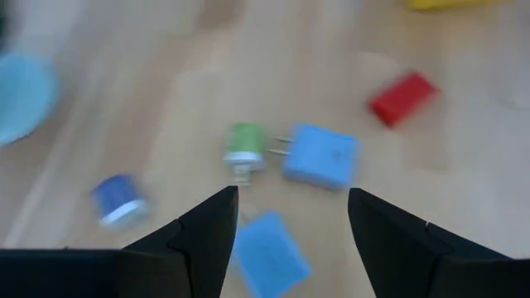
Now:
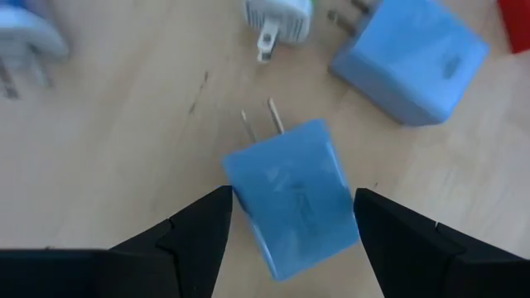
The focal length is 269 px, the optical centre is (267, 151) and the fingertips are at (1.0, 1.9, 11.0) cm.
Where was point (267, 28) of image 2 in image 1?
[239, 168]
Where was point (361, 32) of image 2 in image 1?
[290, 153]
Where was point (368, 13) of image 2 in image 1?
[291, 142]
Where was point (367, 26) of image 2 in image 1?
[292, 149]
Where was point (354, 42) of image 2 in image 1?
[288, 160]
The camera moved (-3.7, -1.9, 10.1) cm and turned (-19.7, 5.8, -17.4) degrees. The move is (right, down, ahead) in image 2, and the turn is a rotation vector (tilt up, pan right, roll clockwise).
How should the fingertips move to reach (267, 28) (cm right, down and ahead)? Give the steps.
Match in image 1: (239, 168)
Lens distortion: small
Without the rotation = (239, 168) rotated by (19.7, -5.8, 17.4) degrees = (220, 60)
Shift in x = 220 - 267 = -47 px
Pixels from centre = 220 - 267 = -47 px
Depth = (focal length * move right - pixels from centre * move ahead) / shift = (269 * (-3.7) - (-47) * 10.1) / (-47) = (-995.3 - (-474.7)) / (-47) = -520.6 / (-47) = 11.1 cm
Right of the camera = (x - centre x) * depth / focal length = (267 - 267) * 11.1 / 269 = 0.0 cm
Down from the camera = (y - centre y) * depth / focal length = (28 - 151) * 11.1 / 269 = -5.1 cm
From the fingertips = (right, down, depth) - fingertips = (0.0, -5.1, 11.1) - (1.0, 1.9, 11.0) = (-1.0, -7.0, 0.1) cm
If I closed now, would that point be between the fingertips? no
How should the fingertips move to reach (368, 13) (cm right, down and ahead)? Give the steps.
Match in image 1: (291, 142)
Lens distortion: small
Without the rotation = (291, 142) rotated by (19.7, -5.8, 17.4) degrees = (281, 50)
Shift in x = 281 - 368 = -87 px
Pixels from centre = 281 - 267 = 14 px
Depth = (focal length * move right - pixels from centre * move ahead) / shift = (269 * (-3.7) - 14 * 10.1) / (-87) = (-995.3 - 141.4) / (-87) = -1136.7 / (-87) = 13.1 cm
Right of the camera = (x - centre x) * depth / focal length = (368 - 267) * 13.1 / 269 = 4.9 cm
Down from the camera = (y - centre y) * depth / focal length = (13 - 151) * 13.1 / 269 = -6.7 cm
From the fingertips = (right, down, depth) - fingertips = (4.9, -6.7, 13.1) - (1.0, 1.9, 11.0) = (3.9, -8.6, 2.1) cm
If I closed now, would that point be between the fingertips? no
